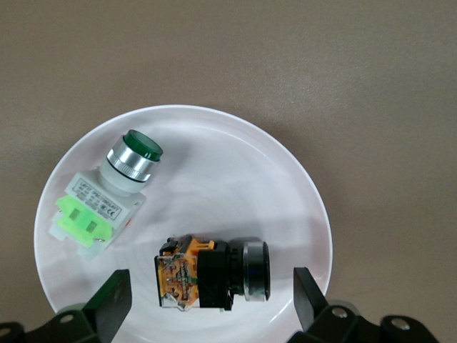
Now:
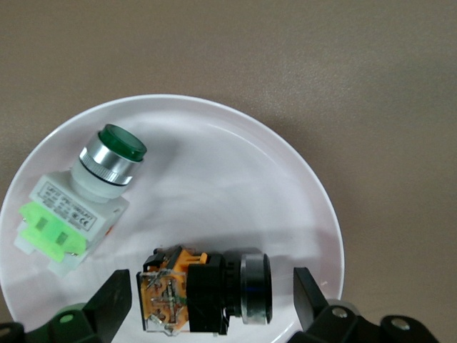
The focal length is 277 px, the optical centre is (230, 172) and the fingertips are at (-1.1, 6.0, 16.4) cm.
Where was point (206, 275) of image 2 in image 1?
[213, 258]
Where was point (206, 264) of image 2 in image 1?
[213, 249]
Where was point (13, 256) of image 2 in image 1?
[48, 242]
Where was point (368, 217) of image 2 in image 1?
[354, 211]
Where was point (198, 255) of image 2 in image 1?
[206, 242]
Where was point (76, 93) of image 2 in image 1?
[101, 102]
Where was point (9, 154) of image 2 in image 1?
[43, 155]
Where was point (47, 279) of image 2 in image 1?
[75, 263]
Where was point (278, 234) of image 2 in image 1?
[276, 224]
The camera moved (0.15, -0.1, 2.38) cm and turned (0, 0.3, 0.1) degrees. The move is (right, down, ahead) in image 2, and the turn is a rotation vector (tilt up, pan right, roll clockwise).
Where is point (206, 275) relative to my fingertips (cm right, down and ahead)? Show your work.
Match in image 1: (213, 258)
Lens distortion: small
Corrected for the turn = (213, 258) rotated by (0, -0.3, -0.1) degrees = (212, 258)
Parallax in y = 258 - 275 = -17 px
Pixels from centre = 258 - 172 = 86 px
Depth = (focal length * move down - pixels from centre * move ahead) / parallax = (277 * (-0.1) - 86 * 2.38) / (-17) = (-27.7 - 204.68) / (-17) = -232.38 / (-17) = 13.7 cm
Right of the camera = (x - centre x) * depth / focal length = (206 - 230) * 13.7 / 277 = -1.2 cm
Down from the camera = (y - centre y) * depth / focal length = (275 - 172) * 13.7 / 277 = 5.1 cm
Offset = (right, down, depth) - fingertips = (-1.2, 5.1, 13.7) - (-1.1, 6.0, 16.4) = (-0.1, -0.9, -2.7) cm
Between the fingers? maybe
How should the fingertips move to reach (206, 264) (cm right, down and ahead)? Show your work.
Match in image 1: (213, 249)
Lens distortion: small
Corrected for the turn = (213, 249) rotated by (0, -0.3, -0.1) degrees = (212, 249)
Parallax in y = 249 - 264 = -15 px
Pixels from centre = 249 - 172 = 77 px
Depth = (focal length * move down - pixels from centre * move ahead) / parallax = (277 * (-0.1) - 77 * 2.38) / (-15) = (-27.7 - 183.26) / (-15) = -210.96 / (-15) = 14.1 cm
Right of the camera = (x - centre x) * depth / focal length = (206 - 230) * 14.1 / 277 = -1.2 cm
Down from the camera = (y - centre y) * depth / focal length = (264 - 172) * 14.1 / 277 = 4.7 cm
Offset = (right, down, depth) - fingertips = (-1.2, 4.7, 14.1) - (-1.1, 6.0, 16.4) = (-0.1, -1.3, -2.3) cm
Between the fingers? maybe
